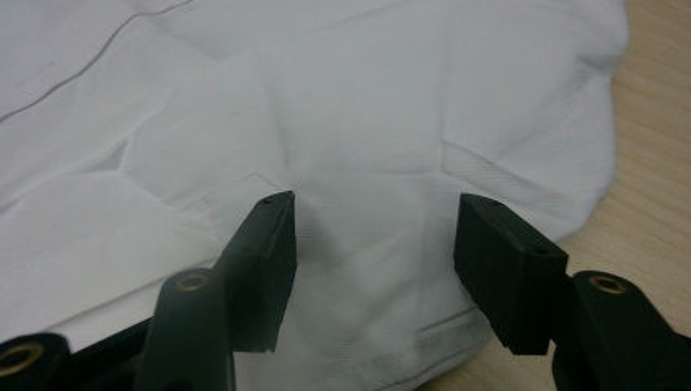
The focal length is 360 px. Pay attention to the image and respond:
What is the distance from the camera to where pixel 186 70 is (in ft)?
0.476

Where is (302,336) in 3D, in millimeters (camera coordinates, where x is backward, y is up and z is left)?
(-103, -41, 12)

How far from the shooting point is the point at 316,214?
0.119m

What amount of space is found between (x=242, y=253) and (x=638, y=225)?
0.426 feet

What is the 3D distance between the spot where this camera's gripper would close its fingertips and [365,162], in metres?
0.024

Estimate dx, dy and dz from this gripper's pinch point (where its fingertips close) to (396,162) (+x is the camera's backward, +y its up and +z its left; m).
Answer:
(-0.015, 0.018, -0.010)

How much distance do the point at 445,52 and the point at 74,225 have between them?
15.2 cm

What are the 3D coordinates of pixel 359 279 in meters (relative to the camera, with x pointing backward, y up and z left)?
(-0.110, -0.026, -0.004)

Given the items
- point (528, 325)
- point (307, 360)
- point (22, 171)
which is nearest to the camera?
point (528, 325)

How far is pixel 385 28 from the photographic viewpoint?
0.157 m

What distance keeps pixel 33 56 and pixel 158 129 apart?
0.229ft

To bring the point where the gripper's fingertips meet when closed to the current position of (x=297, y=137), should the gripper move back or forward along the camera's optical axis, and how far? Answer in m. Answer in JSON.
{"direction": "forward", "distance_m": 0.020}

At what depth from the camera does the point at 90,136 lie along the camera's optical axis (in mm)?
132

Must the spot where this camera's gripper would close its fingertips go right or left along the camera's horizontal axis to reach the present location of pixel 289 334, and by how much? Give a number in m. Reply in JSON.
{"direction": "left", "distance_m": 0.025}

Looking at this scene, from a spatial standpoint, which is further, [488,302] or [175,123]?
[175,123]

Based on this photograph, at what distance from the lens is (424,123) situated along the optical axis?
5.21 inches

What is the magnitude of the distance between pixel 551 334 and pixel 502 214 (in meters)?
0.026

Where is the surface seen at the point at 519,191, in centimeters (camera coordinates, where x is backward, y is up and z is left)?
(-11.3, 0.1, -5.6)

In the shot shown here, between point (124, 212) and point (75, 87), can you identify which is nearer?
point (124, 212)

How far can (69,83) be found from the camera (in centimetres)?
14.1

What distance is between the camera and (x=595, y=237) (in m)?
0.117

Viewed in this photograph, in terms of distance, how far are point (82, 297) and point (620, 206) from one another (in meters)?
0.178

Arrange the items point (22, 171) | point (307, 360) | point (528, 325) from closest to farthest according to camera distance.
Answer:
1. point (528, 325)
2. point (307, 360)
3. point (22, 171)

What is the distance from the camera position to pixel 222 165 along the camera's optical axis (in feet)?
0.416

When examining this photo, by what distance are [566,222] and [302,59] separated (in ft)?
0.379

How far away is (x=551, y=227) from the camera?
0.108 metres

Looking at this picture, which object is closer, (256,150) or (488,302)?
(488,302)
